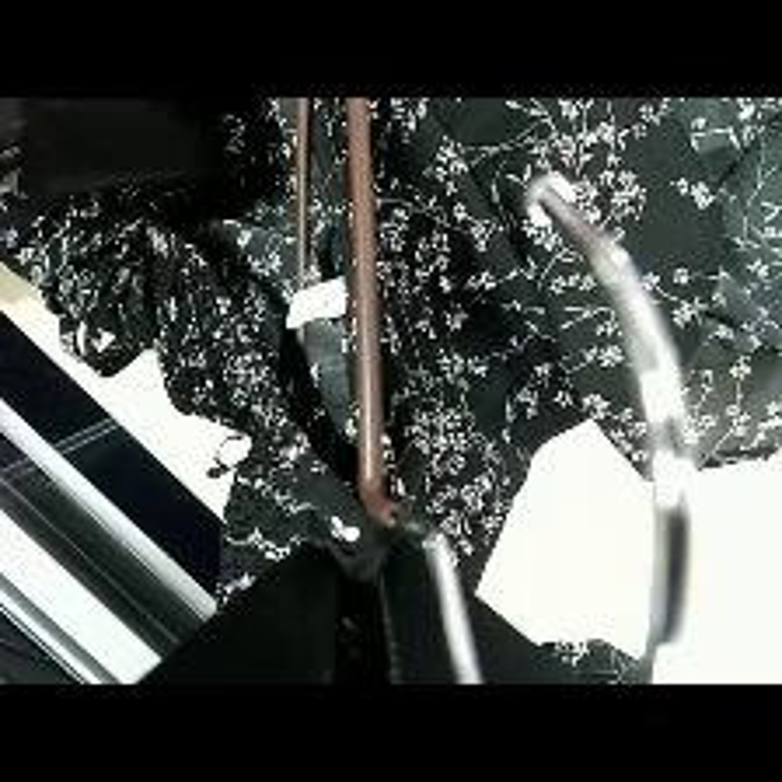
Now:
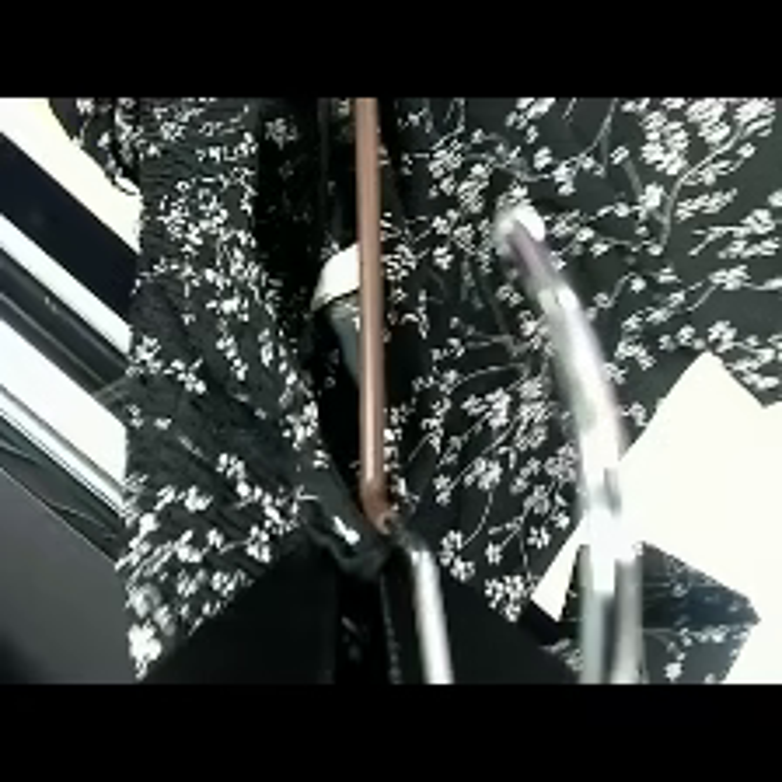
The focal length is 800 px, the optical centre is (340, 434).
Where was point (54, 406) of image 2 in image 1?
out of view
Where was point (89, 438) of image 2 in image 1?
out of view
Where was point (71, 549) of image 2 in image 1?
out of view
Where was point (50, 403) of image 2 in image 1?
out of view
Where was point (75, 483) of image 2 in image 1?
out of view
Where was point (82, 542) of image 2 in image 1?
out of view
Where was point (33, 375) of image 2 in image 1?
out of view
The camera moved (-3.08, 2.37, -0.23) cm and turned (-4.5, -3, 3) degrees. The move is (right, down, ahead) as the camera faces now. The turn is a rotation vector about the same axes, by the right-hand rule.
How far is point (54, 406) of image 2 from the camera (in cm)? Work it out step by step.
Same point in image 1: out of view, so can't triangulate
Estimated depth ≈ 42.0 cm
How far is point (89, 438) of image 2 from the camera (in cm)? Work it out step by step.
Same point in image 1: out of view, so can't triangulate
Estimated depth ≈ 42.3 cm
